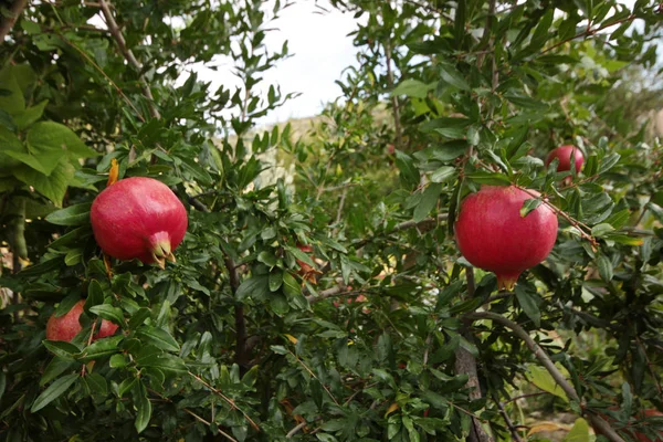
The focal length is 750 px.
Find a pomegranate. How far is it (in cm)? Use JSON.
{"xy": [504, 232], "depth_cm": 61.9}
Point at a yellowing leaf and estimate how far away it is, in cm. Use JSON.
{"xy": [547, 428], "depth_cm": 97.6}
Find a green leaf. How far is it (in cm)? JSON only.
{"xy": [56, 140], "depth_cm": 82.6}
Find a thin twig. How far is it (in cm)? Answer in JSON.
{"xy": [588, 33], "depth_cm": 66.1}
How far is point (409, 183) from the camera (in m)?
0.697
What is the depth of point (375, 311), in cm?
77.6
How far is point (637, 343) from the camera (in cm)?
77.2
